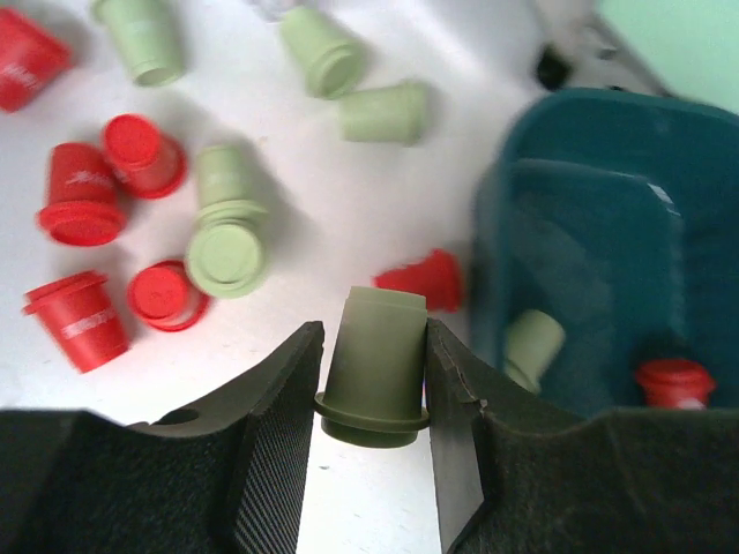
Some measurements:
(1) Can you tell if the spot at pixel (597,270) is closer to the camera than the spot at pixel (478,446)? Answer yes or no.
Solution: no
(2) Guess how far the spot at pixel (627,380) is from the lens. A rough figure will do.
Solution: 27cm
(3) Where along the depth axis is the spot at pixel (119,169), counting from the camera? A rough figure will do.
Solution: 21cm
(4) Could you estimate how far the spot at pixel (641,383) is from the camera? A rough figure will do.
Solution: 26cm
(5) How far is the spot at pixel (641,326) from where the picture was taken? A rough figure will do.
Solution: 28cm
